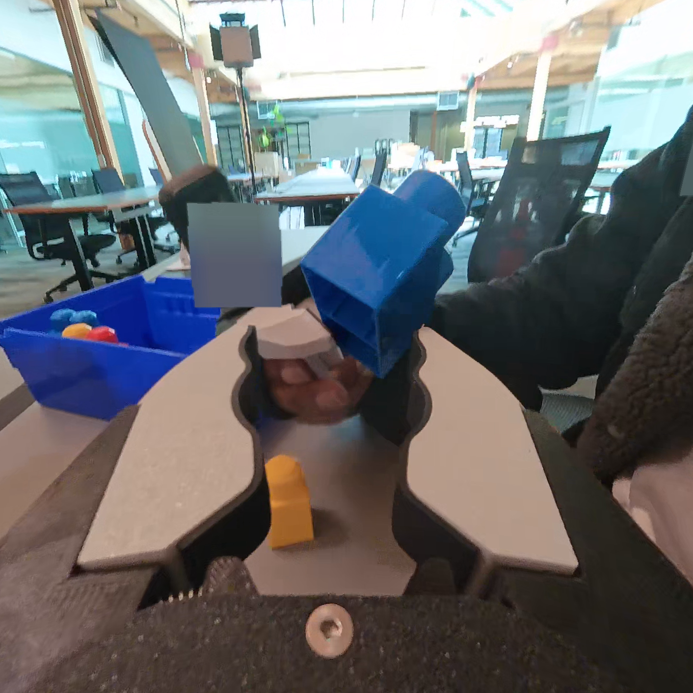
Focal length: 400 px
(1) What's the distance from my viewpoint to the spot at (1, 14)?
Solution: The spot at (1, 14) sits about 4884 millimeters away.
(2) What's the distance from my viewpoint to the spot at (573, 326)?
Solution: The spot at (573, 326) sits about 381 millimeters away.
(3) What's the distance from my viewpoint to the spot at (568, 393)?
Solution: The spot at (568, 393) sits about 497 millimeters away.
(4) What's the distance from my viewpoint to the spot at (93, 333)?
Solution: The spot at (93, 333) sits about 388 millimeters away.
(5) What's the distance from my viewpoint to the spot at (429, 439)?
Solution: The spot at (429, 439) sits about 83 millimeters away.
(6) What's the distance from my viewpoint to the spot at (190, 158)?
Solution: The spot at (190, 158) sits about 1168 millimeters away.
